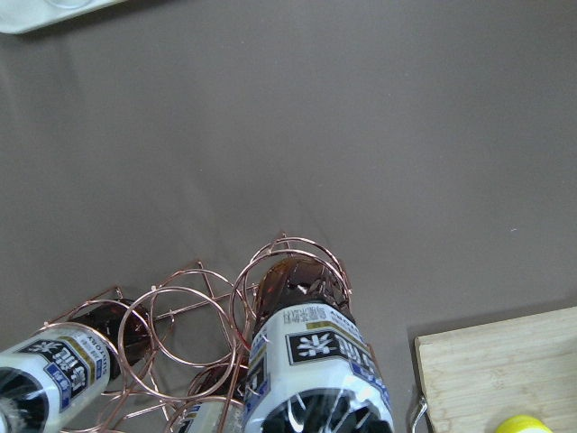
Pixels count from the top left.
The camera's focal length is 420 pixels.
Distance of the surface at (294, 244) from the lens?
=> From where the picture was taken, the surface at (294, 244) is about 0.409 metres away.
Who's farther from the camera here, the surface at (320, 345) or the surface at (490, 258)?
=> Of the pair the surface at (320, 345) and the surface at (490, 258), the one farther out is the surface at (490, 258).
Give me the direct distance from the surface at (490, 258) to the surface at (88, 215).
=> Between the surface at (490, 258) and the surface at (88, 215), the distance is 0.397 metres.
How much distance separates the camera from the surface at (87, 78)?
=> In this image, the depth of the surface at (87, 78) is roughly 0.387 metres.
